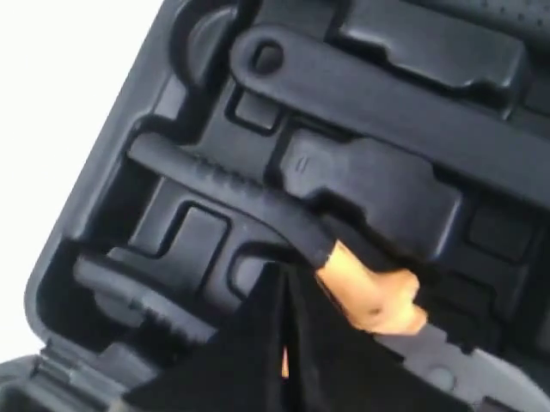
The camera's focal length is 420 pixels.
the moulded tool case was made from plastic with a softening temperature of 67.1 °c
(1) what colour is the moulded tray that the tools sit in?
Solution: black
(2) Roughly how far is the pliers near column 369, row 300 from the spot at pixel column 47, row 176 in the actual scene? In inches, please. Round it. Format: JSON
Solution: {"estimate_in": 5}
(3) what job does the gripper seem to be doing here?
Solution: picking or placing a tool in a case
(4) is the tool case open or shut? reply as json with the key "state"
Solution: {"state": "open"}
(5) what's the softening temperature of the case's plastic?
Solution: 67.1 °c
